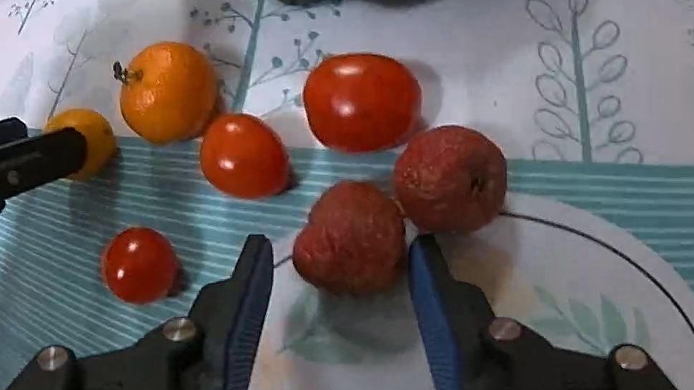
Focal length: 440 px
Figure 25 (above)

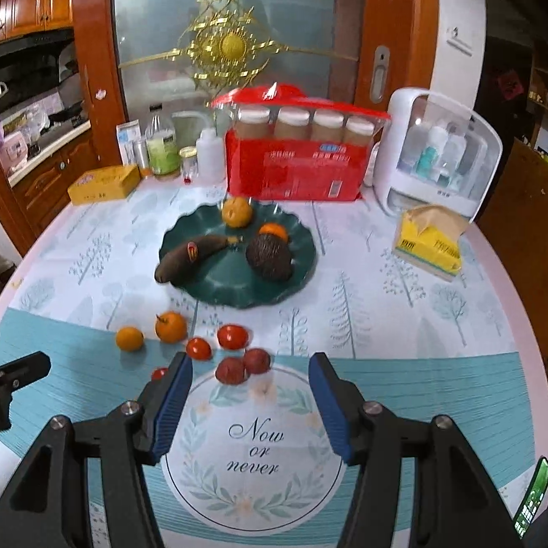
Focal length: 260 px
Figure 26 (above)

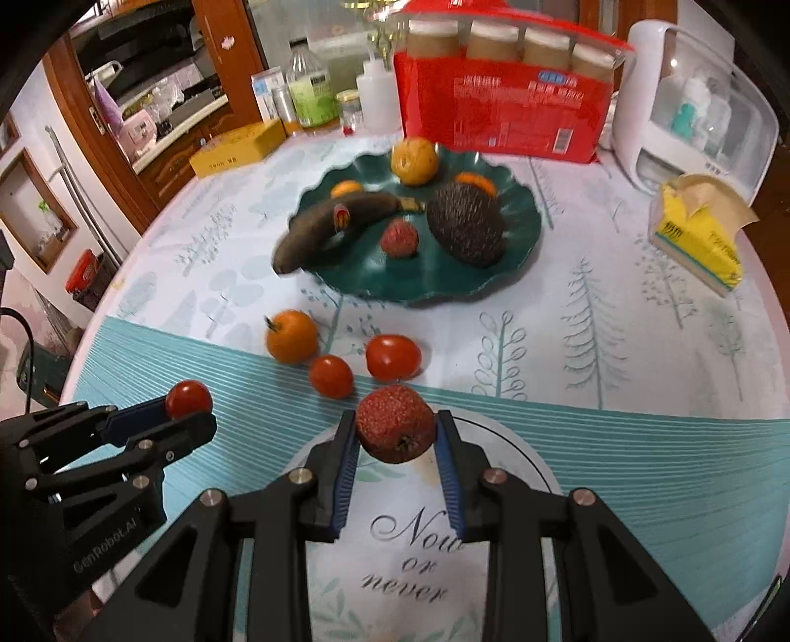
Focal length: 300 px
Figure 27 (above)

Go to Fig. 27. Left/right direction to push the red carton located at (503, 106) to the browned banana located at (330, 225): left.
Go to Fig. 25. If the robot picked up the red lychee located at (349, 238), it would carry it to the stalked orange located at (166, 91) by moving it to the left in the frame.
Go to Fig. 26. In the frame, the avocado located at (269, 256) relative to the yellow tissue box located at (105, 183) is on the right.
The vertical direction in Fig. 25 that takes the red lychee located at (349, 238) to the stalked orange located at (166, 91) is up.
